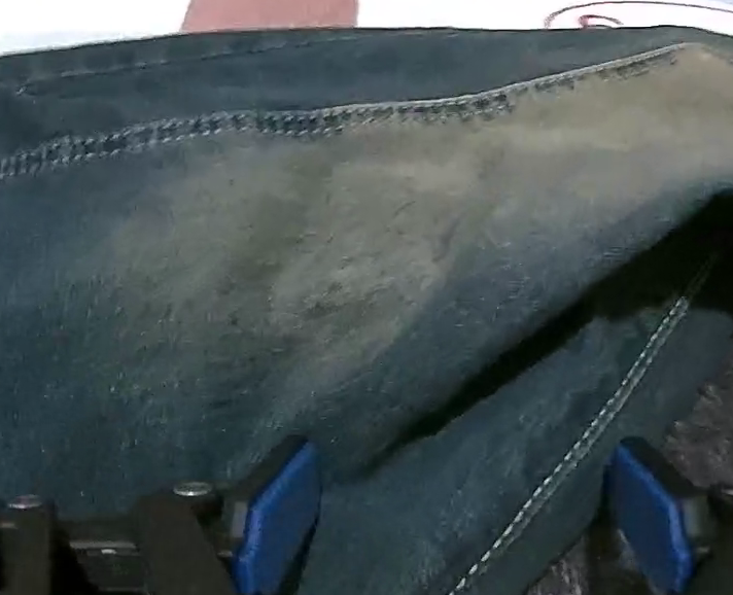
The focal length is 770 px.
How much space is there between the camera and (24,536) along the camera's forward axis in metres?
0.09

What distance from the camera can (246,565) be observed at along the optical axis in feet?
0.33

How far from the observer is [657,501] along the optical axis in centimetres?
10.8

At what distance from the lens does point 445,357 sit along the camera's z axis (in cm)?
15.5

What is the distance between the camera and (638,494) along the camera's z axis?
117 mm

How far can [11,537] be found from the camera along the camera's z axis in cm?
9.2
